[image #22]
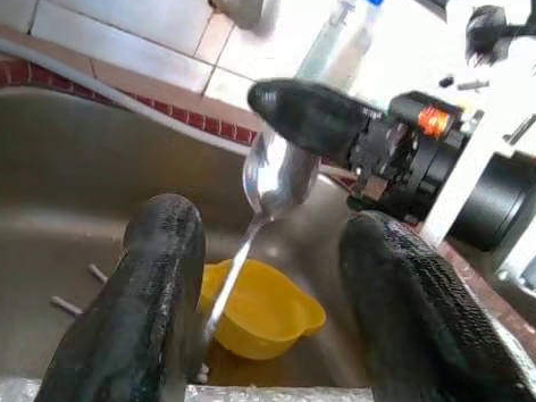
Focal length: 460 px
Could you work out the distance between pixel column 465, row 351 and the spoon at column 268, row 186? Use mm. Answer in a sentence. The distance of pixel column 465, row 351 from the spoon at column 268, row 186 is about 185 millimetres.
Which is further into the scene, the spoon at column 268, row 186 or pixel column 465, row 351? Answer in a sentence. Between the spoon at column 268, row 186 and pixel column 465, row 351, the more distant from the lens is the spoon at column 268, row 186.
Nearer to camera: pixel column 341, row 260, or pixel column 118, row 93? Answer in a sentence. Looking at pixel column 341, row 260 and pixel column 118, row 93, the camera sits closer to pixel column 341, row 260.
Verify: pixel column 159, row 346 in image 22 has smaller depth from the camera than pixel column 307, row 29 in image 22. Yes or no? Yes.
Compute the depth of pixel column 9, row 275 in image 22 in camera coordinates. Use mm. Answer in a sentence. The estimated depth of pixel column 9, row 275 in image 22 from the camera is 379 millimetres.
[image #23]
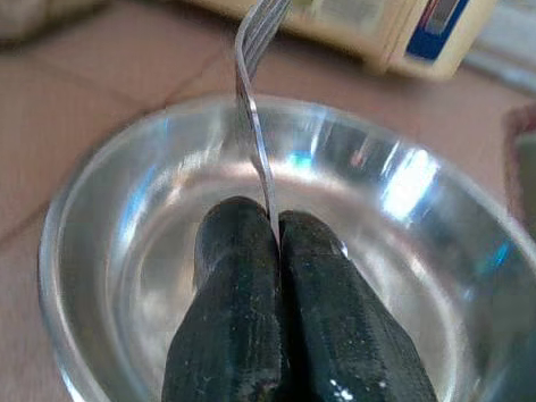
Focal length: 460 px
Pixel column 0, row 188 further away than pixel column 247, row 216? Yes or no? Yes.
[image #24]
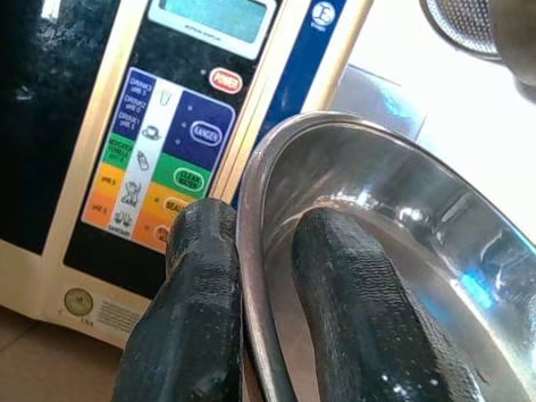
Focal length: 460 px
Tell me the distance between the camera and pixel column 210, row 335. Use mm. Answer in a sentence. The depth of pixel column 210, row 335 is 60 millimetres.
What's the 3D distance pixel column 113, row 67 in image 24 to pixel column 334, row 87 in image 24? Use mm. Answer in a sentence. Measured point to point, pixel column 113, row 67 in image 24 and pixel column 334, row 87 in image 24 are 133 millimetres apart.
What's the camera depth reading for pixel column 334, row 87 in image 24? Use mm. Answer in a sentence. The range from the camera to pixel column 334, row 87 in image 24 is 279 millimetres.
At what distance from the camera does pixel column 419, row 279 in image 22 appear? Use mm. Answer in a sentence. In camera coordinates, pixel column 419, row 279 in image 22 has a depth of 73 millimetres.
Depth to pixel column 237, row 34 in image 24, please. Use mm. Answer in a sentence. Relative to the camera, pixel column 237, row 34 in image 24 sits at a depth of 267 millimetres.
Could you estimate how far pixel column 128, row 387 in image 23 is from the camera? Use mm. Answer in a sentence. The depth at pixel column 128, row 387 in image 23 is 123 millimetres.
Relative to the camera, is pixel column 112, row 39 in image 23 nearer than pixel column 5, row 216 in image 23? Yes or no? No.
